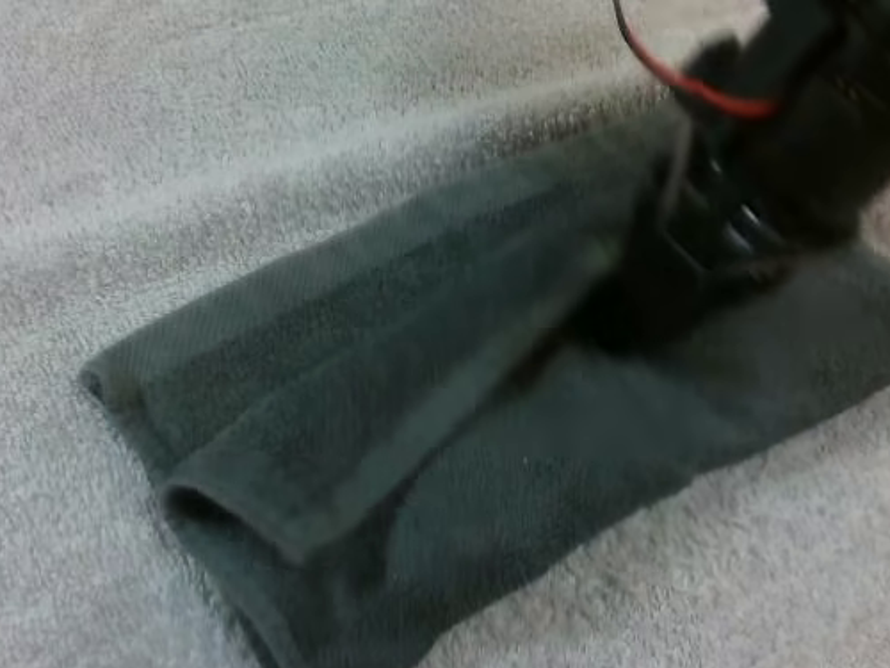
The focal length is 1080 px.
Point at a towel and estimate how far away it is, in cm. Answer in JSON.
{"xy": [378, 428], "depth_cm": 31.8}
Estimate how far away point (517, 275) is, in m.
0.36
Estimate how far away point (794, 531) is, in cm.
36.2
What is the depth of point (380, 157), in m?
0.37
